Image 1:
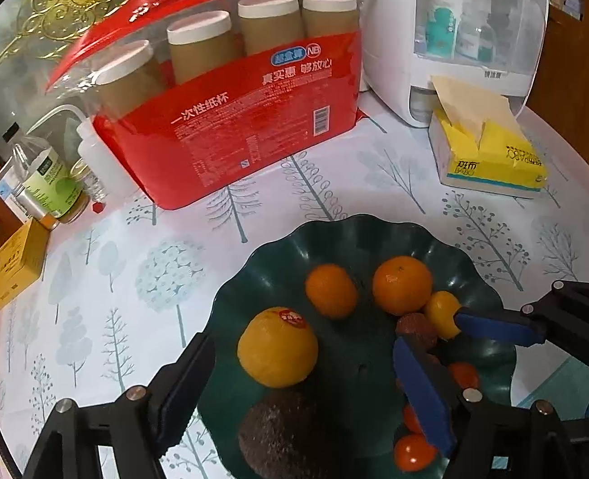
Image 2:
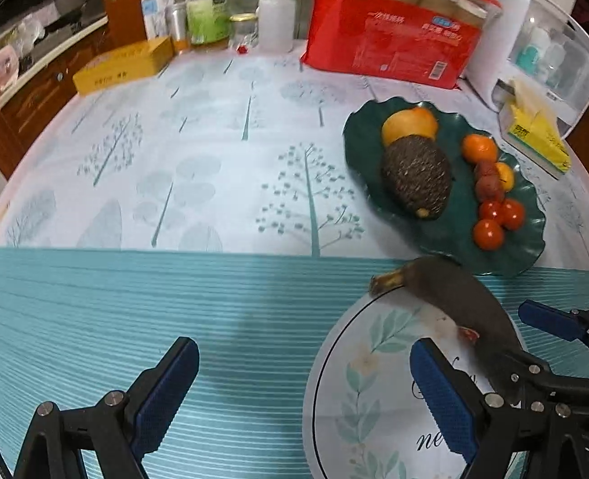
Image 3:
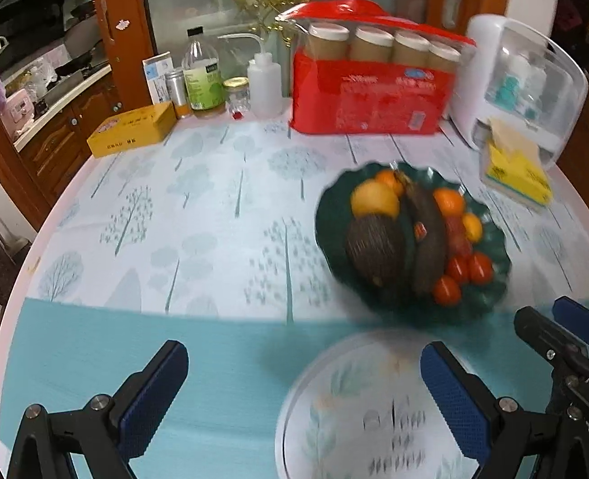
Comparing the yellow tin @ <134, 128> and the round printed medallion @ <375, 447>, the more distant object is the yellow tin.
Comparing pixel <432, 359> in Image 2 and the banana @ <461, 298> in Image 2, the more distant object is the banana @ <461, 298> in Image 2.
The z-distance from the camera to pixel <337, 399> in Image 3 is 20 cm.
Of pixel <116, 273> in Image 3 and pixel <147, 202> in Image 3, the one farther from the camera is pixel <147, 202> in Image 3.
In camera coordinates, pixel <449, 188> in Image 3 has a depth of 34 cm.
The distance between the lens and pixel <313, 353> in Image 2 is 17 cm.
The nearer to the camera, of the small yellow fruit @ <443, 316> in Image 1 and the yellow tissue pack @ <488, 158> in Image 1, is the small yellow fruit.
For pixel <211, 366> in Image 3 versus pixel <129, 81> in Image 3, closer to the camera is pixel <211, 366> in Image 3.
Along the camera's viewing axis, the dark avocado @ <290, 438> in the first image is 12 cm out.
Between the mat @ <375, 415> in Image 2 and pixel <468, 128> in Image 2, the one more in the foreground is the mat @ <375, 415> in Image 2.
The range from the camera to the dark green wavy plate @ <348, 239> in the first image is 23 cm.
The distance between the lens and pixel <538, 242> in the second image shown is 20 cm.
